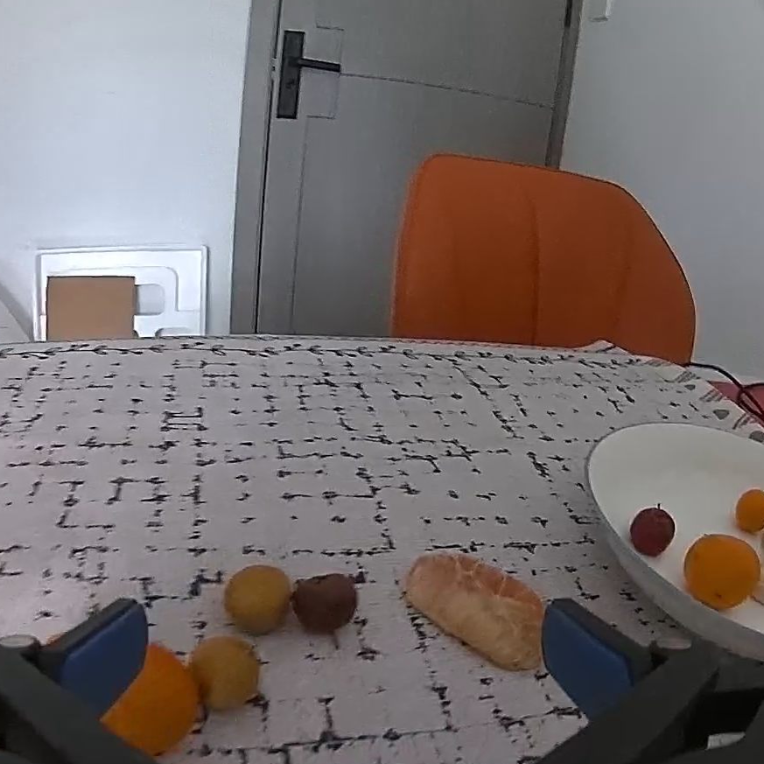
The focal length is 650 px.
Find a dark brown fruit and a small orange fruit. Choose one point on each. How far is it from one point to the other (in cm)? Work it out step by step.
Dark brown fruit: pixel (327, 599), depth ≈ 24.9 cm
Small orange fruit: pixel (721, 564), depth ≈ 26.5 cm
Gap across the image ≈ 18.2 cm
Depth gap = 26.5 − 24.9 = 1.6 cm
Distance = √(gap across the image² + depth gap²) = √(18.2² + 1.6²) = 18.3 cm
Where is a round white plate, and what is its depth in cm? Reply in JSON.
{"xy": [687, 469], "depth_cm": 36.1}
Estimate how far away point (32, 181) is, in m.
1.43
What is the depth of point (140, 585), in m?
0.26
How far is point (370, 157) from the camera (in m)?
1.57
